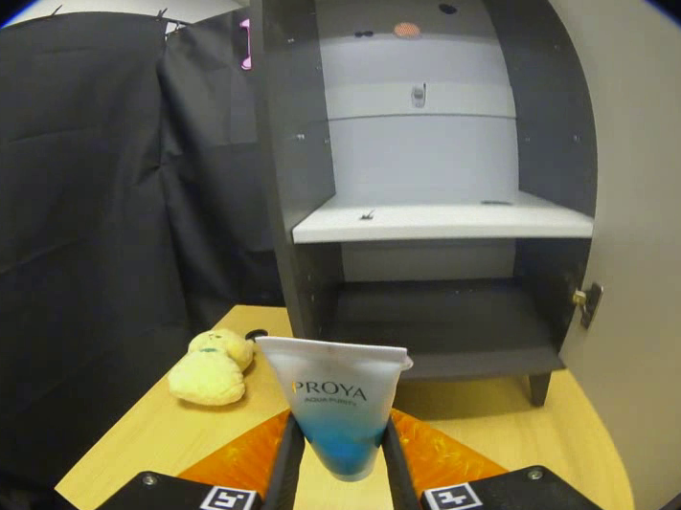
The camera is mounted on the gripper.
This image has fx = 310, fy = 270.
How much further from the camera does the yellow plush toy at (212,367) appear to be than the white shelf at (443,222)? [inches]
About 5.0 inches.
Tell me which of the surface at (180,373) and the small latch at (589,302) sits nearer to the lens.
The small latch at (589,302).
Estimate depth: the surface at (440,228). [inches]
About 11.9 inches.
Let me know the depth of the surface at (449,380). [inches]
About 13.0 inches.
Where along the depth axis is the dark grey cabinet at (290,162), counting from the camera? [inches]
About 12.8 inches.
